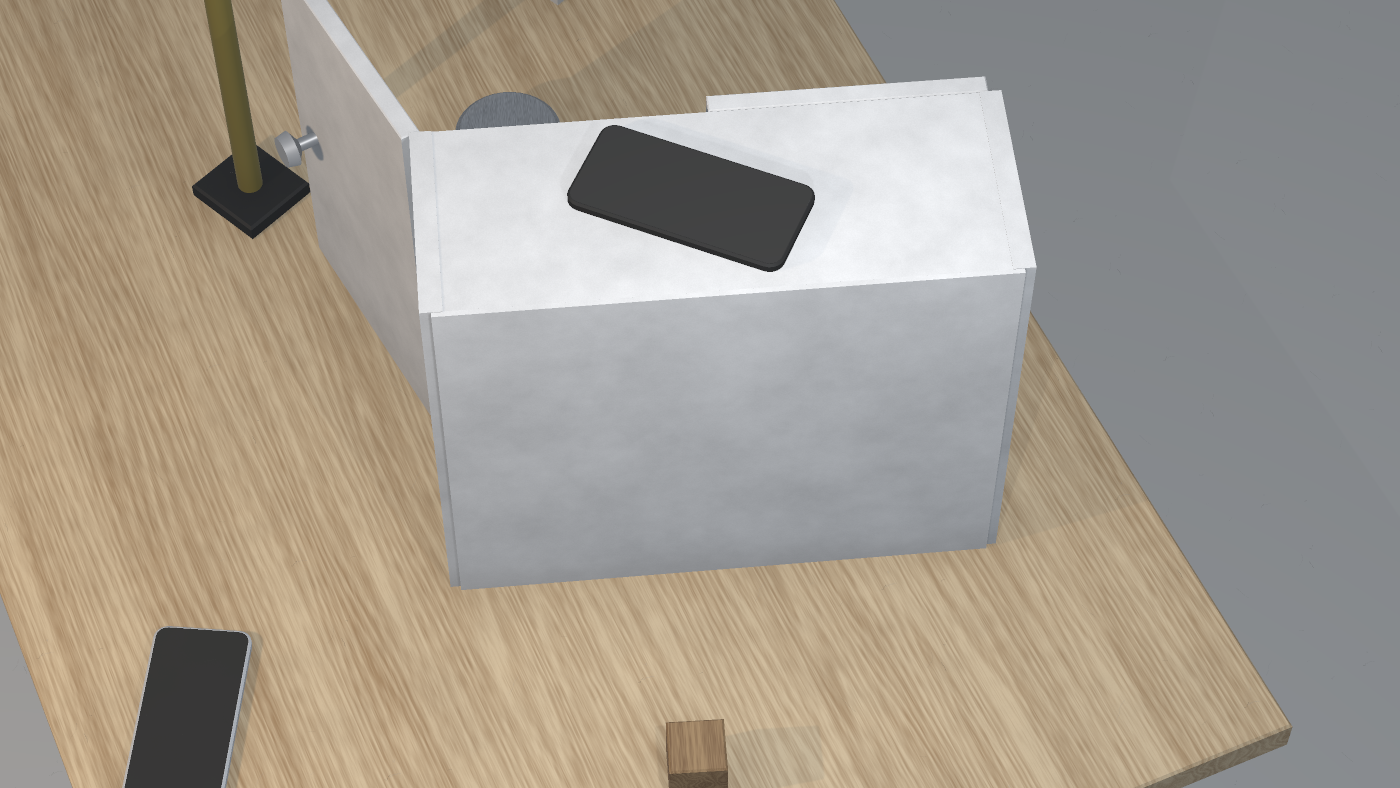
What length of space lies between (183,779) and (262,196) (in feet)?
1.698

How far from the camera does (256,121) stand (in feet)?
8.421

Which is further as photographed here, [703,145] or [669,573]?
[669,573]

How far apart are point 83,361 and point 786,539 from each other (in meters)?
0.568

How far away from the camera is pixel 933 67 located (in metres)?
3.452

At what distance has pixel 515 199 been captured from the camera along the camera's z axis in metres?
2.093

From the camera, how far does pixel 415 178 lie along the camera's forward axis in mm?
2102

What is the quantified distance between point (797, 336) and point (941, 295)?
3.93 inches

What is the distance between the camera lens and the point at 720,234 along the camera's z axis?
206.6 centimetres

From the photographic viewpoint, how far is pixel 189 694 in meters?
2.248

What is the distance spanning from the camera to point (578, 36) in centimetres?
262.1

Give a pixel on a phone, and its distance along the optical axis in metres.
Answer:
[691, 198], 2.083 metres

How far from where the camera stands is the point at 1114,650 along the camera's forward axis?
2.282m

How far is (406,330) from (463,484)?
193 millimetres

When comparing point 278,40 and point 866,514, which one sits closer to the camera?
point 866,514

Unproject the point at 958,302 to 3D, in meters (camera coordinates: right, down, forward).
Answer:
(0.170, -0.060, 2.078)

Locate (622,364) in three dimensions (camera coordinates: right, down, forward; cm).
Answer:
(-5.2, -2.0, 209.9)

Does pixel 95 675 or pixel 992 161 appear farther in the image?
pixel 95 675
